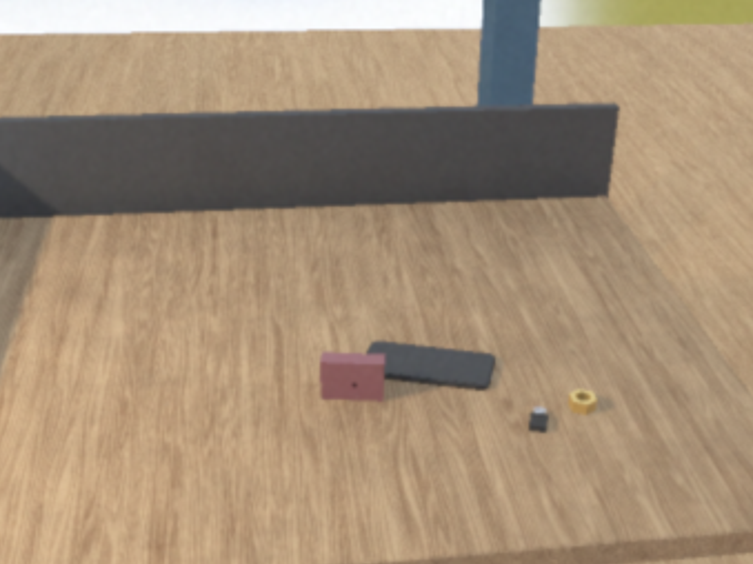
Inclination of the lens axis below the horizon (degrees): 28
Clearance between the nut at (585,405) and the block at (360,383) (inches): 7.6
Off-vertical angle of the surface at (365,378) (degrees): 1
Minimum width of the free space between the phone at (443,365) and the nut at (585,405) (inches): 3.4
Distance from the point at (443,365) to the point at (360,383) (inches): 4.2
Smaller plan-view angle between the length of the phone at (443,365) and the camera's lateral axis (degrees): 13
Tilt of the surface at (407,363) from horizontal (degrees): 0
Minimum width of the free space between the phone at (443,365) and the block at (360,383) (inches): 0.8
